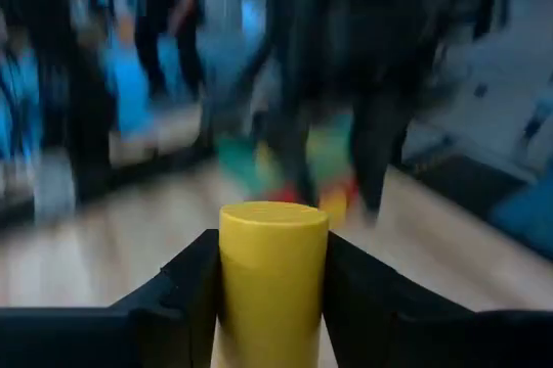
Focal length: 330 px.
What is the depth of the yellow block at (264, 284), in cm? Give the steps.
Actual size: about 2.5 cm
Edges: (223, 284), (322, 285)
Size in the image = sqrt((322 - 223)^2 + (285 - 284)^2) = 99 px
Depth = focal length * actual size / size in the image = 330 * 2.5 / 99 = 8.3 cm
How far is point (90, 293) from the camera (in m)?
0.34
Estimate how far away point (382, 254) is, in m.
0.35
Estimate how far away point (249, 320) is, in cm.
8.2
